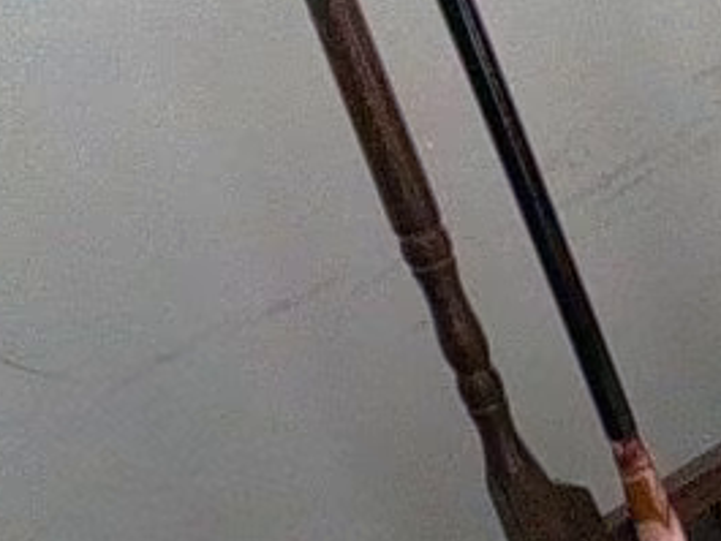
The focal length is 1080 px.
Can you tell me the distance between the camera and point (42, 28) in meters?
0.379

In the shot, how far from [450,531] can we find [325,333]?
10.3 cm

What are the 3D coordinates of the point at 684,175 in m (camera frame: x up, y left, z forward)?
(0.041, -0.141, 0.463)

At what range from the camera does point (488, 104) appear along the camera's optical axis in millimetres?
276

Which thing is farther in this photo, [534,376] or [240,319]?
[534,376]

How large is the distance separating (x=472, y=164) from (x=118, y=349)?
15.6 centimetres

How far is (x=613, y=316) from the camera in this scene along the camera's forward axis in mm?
461

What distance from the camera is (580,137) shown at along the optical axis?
1.463 feet

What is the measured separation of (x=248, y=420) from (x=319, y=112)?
122 mm

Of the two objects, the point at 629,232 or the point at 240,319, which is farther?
the point at 629,232

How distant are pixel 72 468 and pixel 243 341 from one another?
0.079 m

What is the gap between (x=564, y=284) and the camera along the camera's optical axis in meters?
0.288

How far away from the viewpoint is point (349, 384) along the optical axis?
0.431 m

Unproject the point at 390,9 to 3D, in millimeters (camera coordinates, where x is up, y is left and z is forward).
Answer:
(101, -12, 416)

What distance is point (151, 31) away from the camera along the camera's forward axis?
15.38 inches

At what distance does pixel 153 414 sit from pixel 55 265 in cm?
6.7

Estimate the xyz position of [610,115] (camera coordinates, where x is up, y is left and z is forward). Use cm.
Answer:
(6.5, -10.6, 44.9)

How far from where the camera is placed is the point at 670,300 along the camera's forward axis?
1.539ft

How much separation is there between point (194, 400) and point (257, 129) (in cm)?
10.6

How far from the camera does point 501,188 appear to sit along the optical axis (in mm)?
439
